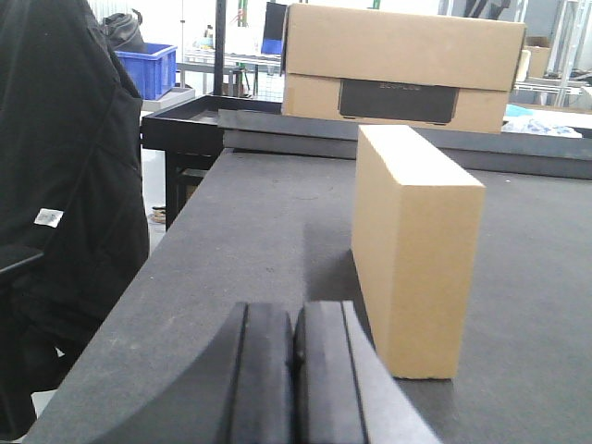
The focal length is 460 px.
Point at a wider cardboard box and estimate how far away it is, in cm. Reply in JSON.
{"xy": [364, 65], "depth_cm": 92.2}
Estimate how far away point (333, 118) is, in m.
0.962
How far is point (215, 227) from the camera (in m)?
0.592
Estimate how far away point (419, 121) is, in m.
0.970
